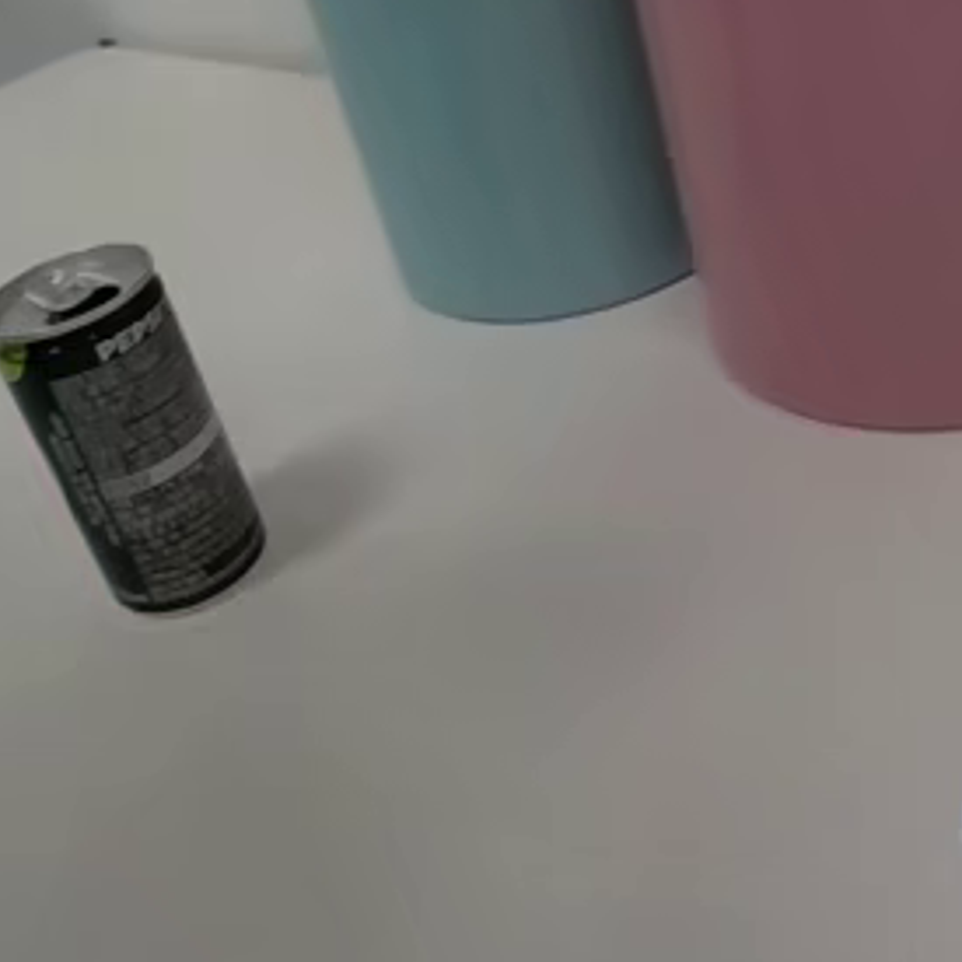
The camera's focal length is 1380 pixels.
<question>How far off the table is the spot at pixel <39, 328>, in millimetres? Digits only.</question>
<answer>103</answer>
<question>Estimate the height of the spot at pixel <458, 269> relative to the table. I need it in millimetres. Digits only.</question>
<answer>24</answer>
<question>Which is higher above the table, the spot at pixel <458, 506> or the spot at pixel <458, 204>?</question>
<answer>spot at pixel <458, 204></answer>
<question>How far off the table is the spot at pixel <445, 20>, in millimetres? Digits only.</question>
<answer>121</answer>
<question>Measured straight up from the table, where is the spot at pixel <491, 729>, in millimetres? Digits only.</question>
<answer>0</answer>
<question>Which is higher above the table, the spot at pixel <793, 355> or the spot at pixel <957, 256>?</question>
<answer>spot at pixel <957, 256></answer>
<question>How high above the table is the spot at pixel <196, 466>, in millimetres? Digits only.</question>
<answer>47</answer>
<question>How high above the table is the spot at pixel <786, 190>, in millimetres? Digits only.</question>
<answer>80</answer>
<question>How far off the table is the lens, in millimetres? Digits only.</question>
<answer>251</answer>
